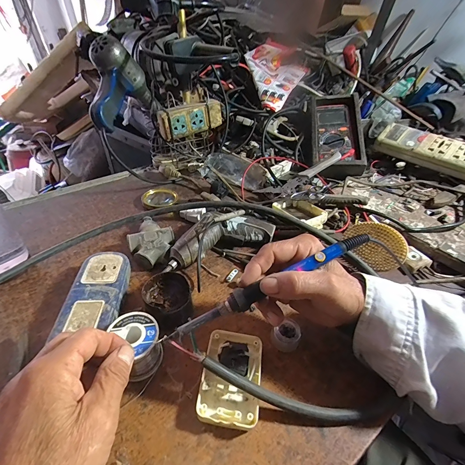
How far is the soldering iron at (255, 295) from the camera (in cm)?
25.2
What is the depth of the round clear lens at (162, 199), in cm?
52.7
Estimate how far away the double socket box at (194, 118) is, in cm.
56.2
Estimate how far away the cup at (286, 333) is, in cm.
32.1
